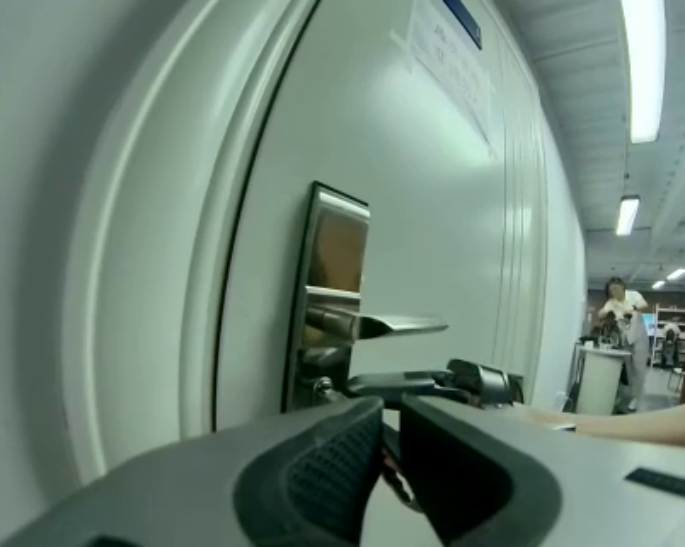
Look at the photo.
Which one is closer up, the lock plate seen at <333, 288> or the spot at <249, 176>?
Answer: The spot at <249, 176>.
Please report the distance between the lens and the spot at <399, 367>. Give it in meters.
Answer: It's about 0.336 m away.
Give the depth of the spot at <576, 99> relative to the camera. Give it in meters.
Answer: The spot at <576, 99> sits about 1.163 m away.
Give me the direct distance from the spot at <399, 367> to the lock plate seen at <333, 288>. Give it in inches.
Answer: I get 6.5 in.
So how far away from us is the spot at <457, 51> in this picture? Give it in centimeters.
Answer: Somewhere near 43.0 cm.
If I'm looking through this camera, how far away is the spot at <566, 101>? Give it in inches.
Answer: The spot at <566, 101> sits about 48.2 in away.
